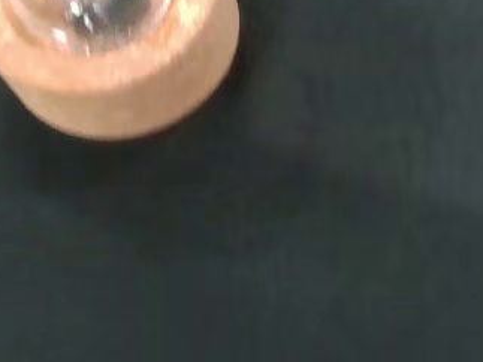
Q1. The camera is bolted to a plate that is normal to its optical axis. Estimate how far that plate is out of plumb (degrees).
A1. 64°

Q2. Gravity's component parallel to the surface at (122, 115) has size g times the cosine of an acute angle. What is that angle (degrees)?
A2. 6°

